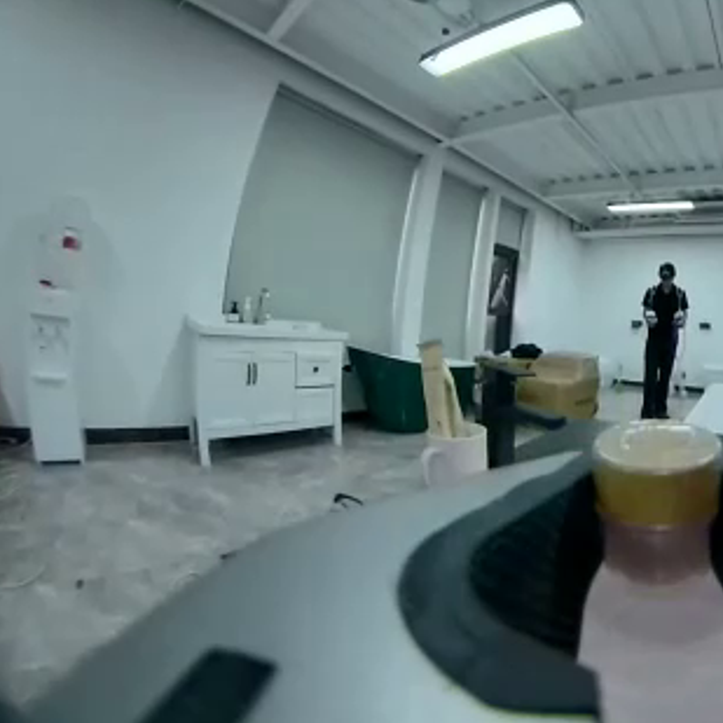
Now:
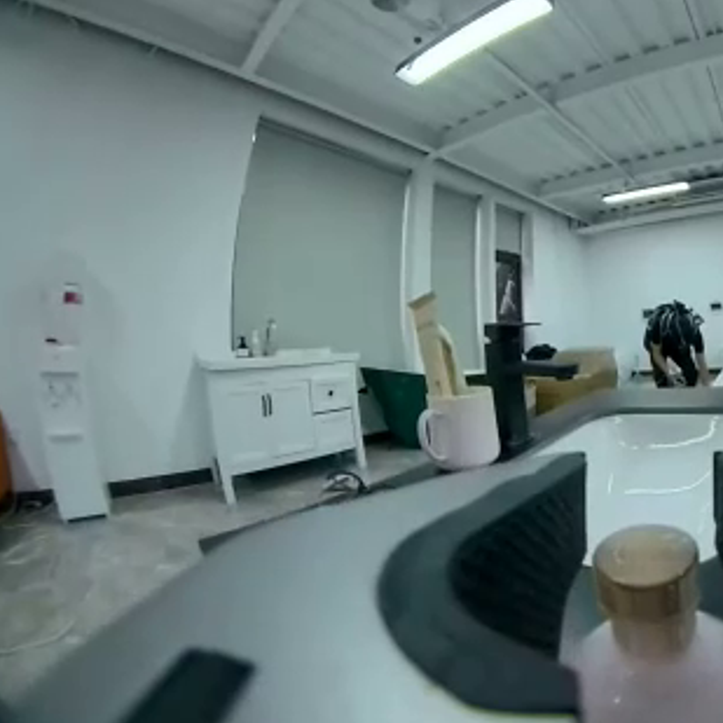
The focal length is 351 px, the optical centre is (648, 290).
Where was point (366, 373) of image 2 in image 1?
[352, 352]
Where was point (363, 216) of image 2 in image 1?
[369, 194]
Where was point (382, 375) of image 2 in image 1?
[367, 356]
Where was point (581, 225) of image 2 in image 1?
[582, 229]
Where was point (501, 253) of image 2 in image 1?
[500, 247]
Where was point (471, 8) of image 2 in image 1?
[503, 9]
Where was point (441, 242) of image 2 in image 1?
[442, 229]
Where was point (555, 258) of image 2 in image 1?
[553, 258]
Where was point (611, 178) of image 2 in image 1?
[618, 189]
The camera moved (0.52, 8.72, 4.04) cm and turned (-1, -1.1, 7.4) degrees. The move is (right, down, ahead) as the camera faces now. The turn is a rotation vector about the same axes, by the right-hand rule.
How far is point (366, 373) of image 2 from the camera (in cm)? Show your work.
Match in image 1: (352, 352)
Lens distortion: too large to triangulate
Depth: about 211.8 cm
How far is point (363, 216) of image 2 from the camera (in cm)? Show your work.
Match in image 1: (369, 194)
Lens distortion: too large to triangulate
Depth: about 247.4 cm
